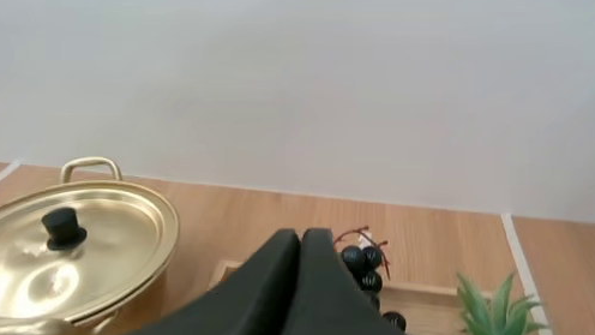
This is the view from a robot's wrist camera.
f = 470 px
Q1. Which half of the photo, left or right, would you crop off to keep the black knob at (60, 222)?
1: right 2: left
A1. 1

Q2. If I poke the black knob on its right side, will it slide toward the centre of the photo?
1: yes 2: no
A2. 2

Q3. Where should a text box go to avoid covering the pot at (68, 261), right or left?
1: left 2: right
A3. 2

